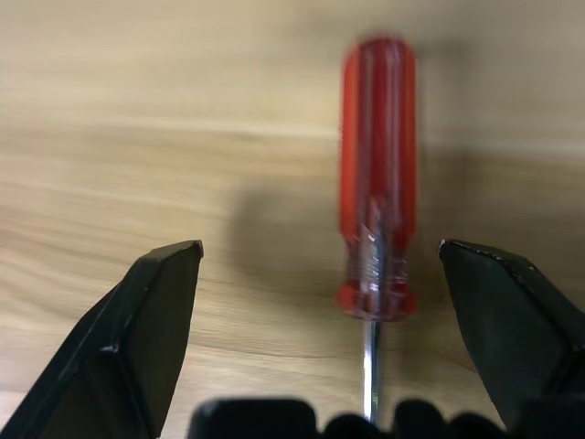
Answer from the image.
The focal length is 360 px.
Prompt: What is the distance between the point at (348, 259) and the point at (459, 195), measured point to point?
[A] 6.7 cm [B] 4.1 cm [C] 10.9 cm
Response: B

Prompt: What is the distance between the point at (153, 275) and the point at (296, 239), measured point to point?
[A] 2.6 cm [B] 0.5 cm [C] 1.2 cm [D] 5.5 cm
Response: D

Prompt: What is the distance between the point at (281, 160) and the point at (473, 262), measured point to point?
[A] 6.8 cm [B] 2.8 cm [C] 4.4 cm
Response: A

